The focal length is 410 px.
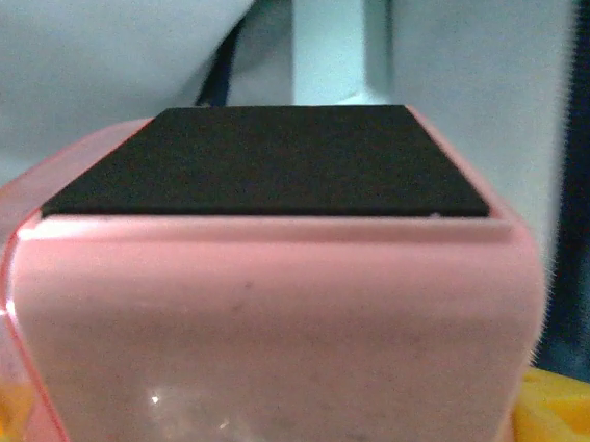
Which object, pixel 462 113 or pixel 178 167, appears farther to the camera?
pixel 462 113

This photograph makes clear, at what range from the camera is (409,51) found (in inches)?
9.69

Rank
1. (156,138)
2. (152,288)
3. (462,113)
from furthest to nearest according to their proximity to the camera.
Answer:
1. (462,113)
2. (156,138)
3. (152,288)

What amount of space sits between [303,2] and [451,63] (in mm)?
112

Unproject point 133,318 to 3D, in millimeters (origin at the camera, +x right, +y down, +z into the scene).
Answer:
(-20, 12, 50)

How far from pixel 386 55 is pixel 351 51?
23 mm

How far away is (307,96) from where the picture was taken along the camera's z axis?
0.269 metres

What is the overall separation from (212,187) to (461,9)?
222mm

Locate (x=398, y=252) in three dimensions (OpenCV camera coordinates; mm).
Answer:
(13, 4, 51)

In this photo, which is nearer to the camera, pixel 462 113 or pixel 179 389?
pixel 179 389

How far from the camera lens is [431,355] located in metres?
0.052

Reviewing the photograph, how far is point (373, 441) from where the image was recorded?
0.058 m

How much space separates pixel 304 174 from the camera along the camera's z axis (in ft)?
0.209

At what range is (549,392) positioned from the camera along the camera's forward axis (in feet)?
0.244

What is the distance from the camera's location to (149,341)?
51mm

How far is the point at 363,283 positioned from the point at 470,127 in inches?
7.85

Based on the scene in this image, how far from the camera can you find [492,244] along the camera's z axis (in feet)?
0.171

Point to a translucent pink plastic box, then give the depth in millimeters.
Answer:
(261,315), 50 millimeters
